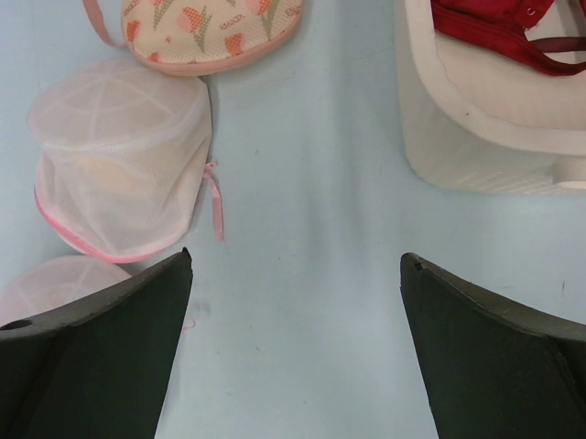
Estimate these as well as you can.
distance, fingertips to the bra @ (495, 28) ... 27.5cm
